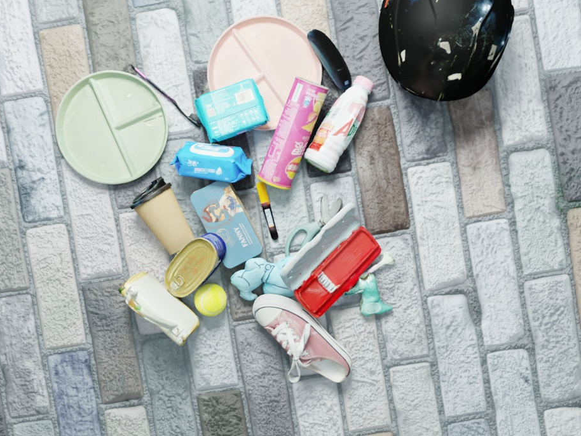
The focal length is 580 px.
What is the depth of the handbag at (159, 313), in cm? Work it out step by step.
Opposite edges: (127, 279), (190, 334)
Physical size parallel to the image plane ≈ 16.1 cm
Size in the image = √((190 - 127)² + (334 - 279)²) = 84 px
Distance = focal length · physical size / size in the image = 580 · 16.1 / 84 = 111.2 cm
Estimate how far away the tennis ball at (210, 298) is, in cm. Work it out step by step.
Opposite edges: (210, 283), (210, 316)
Physical size parallel to the image plane ≈ 6.8 cm
Size in the image = 316 - 283 = 33 px
Distance = focal length · physical size / size in the image = 580 · 6.8 / 33 = 119.5 cm
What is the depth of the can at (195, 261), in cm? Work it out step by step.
Opposite edges: (168, 291), (221, 238)
Physical size parallel to the image plane ≈ 14.8 cm
Size in the image = √((221 - 168)² + (291 - 238)²) = 75 px
Distance = focal length · physical size / size in the image = 580 · 14.8 / 75 = 114.5 cm
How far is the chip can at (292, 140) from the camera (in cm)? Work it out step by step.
Opposite edges: (313, 83), (271, 186)
Physical size parallel to the image plane ≈ 21.6 cm
Size in the image = √((313 - 271)² + (186 - 83)²) = 111 px
Distance = focal length · physical size / size in the image = 580 · 21.6 / 111 = 112.9 cm
